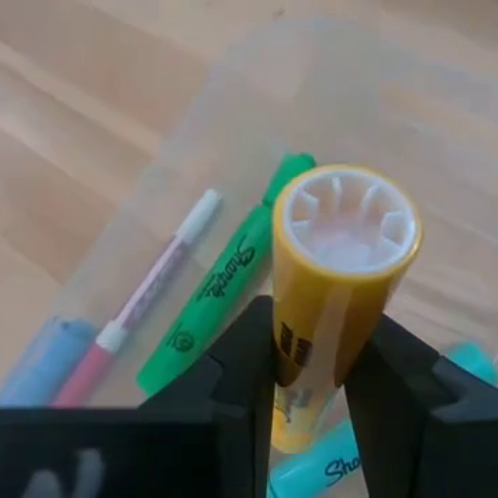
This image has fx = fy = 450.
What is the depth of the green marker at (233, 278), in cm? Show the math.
True size ≈ 1.8 cm
Edge pixels: (213, 265), (247, 287)
Size in pixels = √((247 − 213)² + (287 − 265)²) = 40 px
Depth = focal length × true size ÷ size in pixels = 450 × 1.8 ÷ 40 = 20.2 cm
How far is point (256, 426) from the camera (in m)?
0.065
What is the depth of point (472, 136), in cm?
21.6
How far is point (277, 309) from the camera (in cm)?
7.7
